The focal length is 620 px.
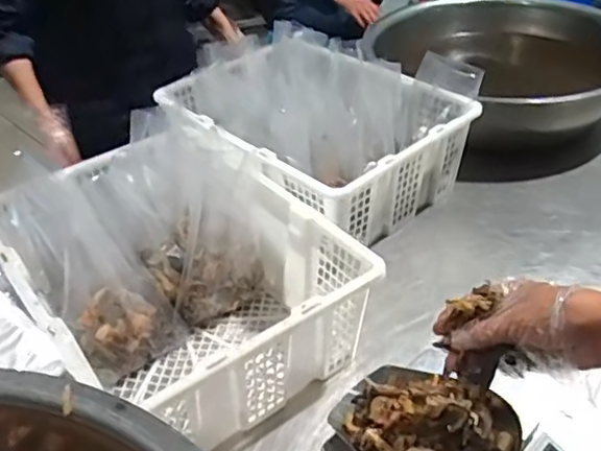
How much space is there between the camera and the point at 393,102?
42.05 inches

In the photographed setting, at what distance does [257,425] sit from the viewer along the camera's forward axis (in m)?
0.76

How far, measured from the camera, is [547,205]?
1.08m

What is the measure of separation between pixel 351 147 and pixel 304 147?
3.01 inches

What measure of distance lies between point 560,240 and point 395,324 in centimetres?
33.3

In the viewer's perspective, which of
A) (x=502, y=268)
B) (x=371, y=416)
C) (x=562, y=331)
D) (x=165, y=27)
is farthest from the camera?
(x=165, y=27)

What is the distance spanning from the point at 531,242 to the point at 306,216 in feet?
1.37

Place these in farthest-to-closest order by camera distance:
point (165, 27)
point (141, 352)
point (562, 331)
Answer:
point (165, 27), point (141, 352), point (562, 331)

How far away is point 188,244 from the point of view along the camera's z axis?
89.1 cm

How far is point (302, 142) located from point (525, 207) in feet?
1.33

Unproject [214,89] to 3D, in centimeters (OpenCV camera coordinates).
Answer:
(-16.1, -25.5, 116.8)

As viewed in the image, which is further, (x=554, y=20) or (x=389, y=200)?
(x=554, y=20)

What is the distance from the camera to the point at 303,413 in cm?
77.5

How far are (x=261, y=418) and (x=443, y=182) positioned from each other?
1.834 ft

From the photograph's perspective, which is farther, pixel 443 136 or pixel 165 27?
pixel 165 27

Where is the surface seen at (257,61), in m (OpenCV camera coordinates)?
(-0.084, -0.320, 1.216)

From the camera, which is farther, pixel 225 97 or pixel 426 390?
pixel 225 97

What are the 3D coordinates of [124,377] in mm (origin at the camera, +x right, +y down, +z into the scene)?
(-230, 198, 815)

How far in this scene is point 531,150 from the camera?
46.94 inches

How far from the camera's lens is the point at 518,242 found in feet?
3.30

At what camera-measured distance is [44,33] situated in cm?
134.9

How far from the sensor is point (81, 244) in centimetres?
80.6

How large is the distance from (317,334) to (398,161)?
312 mm
